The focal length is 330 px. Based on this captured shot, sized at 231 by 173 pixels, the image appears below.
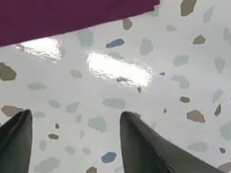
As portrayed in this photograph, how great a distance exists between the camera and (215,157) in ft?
1.169

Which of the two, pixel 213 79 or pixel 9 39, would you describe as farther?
pixel 213 79

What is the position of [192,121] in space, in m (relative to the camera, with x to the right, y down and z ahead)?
(0.074, 0.035, 0.336)

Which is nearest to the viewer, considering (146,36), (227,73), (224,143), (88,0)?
(88,0)

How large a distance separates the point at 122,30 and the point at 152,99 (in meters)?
0.075

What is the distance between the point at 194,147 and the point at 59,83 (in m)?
0.152

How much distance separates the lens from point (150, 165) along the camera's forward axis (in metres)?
0.094

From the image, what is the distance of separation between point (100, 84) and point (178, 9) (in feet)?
0.309

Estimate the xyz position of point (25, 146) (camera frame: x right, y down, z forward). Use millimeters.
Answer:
(-35, 23, 127)

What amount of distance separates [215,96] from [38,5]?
185mm

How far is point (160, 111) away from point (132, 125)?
8.00 inches

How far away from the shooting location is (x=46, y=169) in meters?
0.336

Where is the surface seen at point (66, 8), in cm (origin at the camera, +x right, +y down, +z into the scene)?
(-4.1, -6.5, 27.4)

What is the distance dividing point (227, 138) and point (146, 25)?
0.146 meters

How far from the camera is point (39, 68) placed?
0.963 feet

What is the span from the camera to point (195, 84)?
32.1 centimetres

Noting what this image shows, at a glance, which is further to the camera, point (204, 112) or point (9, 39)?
point (204, 112)

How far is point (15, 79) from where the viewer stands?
0.966 ft

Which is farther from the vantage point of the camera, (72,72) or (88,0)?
(72,72)

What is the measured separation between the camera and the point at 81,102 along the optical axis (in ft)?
1.023

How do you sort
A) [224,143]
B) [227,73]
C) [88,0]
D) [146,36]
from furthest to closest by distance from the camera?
[224,143] > [227,73] > [146,36] > [88,0]

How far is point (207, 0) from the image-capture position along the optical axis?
0.956 ft

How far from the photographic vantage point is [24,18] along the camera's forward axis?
0.894 feet
